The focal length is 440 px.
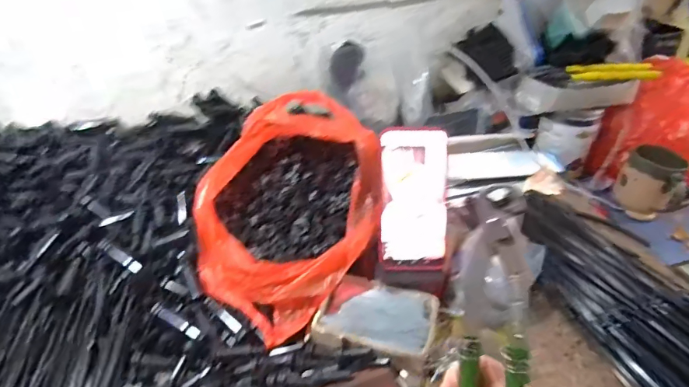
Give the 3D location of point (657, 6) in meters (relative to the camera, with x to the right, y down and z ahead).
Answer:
(0.655, -0.391, 0.923)

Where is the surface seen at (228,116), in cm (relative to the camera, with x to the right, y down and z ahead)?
(-20.8, -13.9, 78.7)

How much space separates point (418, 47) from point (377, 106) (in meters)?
0.113

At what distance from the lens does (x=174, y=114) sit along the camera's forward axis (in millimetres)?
762

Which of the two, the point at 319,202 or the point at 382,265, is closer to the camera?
the point at 382,265

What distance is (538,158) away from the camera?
75.8 cm

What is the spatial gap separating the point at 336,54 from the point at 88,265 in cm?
45.0

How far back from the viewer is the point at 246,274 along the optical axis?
48.9 cm

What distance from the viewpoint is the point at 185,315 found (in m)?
0.493

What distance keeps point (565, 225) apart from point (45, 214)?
0.742 m

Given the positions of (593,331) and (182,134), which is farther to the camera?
(182,134)

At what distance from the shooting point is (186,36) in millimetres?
705

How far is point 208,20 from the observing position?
2.309 ft

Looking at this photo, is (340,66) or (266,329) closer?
(266,329)

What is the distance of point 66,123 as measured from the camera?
0.731 meters

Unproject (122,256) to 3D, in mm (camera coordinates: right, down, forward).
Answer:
(-280, 79, 555)

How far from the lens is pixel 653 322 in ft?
1.558

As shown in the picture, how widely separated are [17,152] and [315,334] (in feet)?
1.769

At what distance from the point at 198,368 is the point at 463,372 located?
0.312 meters

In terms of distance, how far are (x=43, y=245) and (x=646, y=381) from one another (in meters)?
0.724

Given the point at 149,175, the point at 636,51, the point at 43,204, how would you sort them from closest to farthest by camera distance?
the point at 43,204
the point at 149,175
the point at 636,51

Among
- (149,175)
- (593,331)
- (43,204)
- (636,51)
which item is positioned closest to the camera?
(593,331)

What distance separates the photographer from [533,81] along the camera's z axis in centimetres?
73.2
